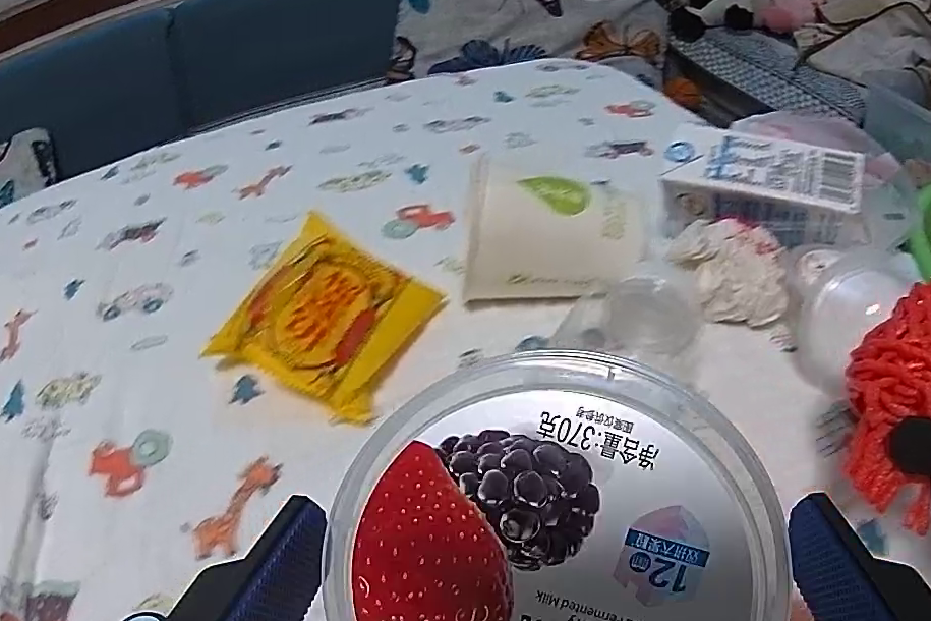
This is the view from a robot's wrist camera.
[request] To widen the gap between the paper cup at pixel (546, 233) and the yellow snack packet at pixel (327, 316) by moving only the yellow snack packet at pixel (327, 316), should it be shoved left or right in the image?
[reply] left
[request] If I'm facing the camera, should I look to my right or left of the yellow snack packet at pixel (327, 316) to find the paper cup?
[reply] left
